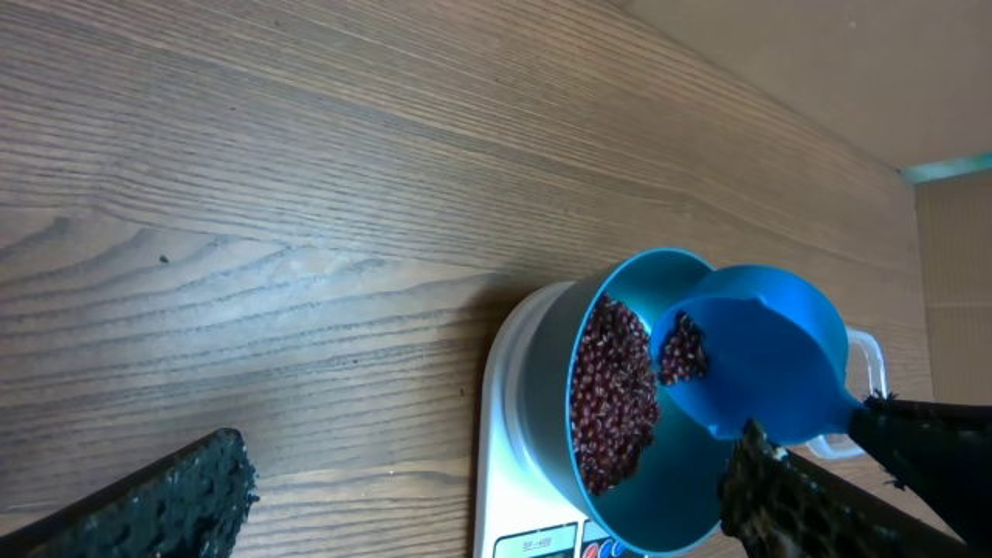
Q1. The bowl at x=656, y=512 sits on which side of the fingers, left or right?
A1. right

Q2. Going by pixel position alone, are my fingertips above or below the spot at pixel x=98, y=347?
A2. below

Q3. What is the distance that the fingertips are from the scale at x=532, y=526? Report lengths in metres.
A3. around 0.252 m

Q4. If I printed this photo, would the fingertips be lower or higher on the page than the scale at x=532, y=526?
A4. higher

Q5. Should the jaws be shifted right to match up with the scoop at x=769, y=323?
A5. yes

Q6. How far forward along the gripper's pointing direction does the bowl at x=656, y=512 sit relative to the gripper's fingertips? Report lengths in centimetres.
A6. around 14.1 cm

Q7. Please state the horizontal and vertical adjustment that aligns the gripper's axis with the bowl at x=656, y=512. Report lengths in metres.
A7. 0.097 m to the right, 0.189 m down

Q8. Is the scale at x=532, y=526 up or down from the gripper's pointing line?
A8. down

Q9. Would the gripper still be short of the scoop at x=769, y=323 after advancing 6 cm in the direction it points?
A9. yes

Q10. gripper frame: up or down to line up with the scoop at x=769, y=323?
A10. down

